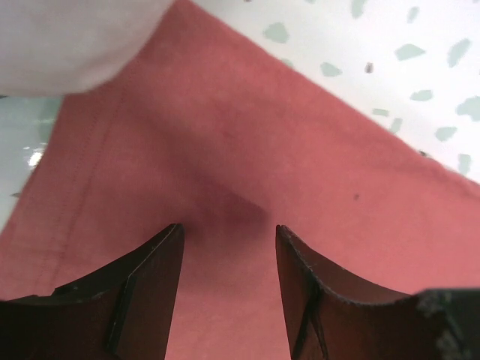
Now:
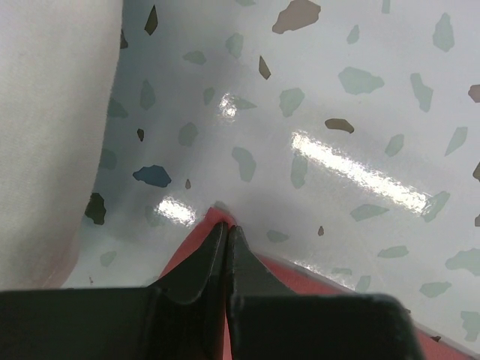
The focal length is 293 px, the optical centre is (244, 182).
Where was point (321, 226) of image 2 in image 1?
[370, 63]
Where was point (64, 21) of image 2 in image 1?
out of view
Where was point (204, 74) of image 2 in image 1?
out of view
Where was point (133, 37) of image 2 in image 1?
out of view
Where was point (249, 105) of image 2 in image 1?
out of view
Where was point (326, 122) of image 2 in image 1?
out of view
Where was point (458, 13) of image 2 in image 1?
out of view
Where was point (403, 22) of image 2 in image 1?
out of view
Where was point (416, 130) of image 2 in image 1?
out of view
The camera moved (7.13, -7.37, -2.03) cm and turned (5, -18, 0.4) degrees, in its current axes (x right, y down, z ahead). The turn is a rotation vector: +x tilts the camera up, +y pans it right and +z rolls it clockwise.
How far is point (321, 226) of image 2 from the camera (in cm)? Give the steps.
Same point in image 1: (370, 63)
Lens distortion: small
Corrected for the turn = (370, 63) rotated by (-5, 18, -0.4) degrees = (492, 69)
Disparity in x = 492 - 321 = 171 px
Pixels from centre = 492 - 244 = 248 px
Depth = (focal length · move right - pixels from centre · move ahead) / disparity = (293 · 7.13 - 248 · (-2.03)) / 171 = (2089.09 - (-503.44)) / 171 = 2592.53 / 171 = 15.2 cm
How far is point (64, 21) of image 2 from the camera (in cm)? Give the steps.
Same point in image 1: out of view, so can't triangulate
Estimated depth ≈ 5.6 cm
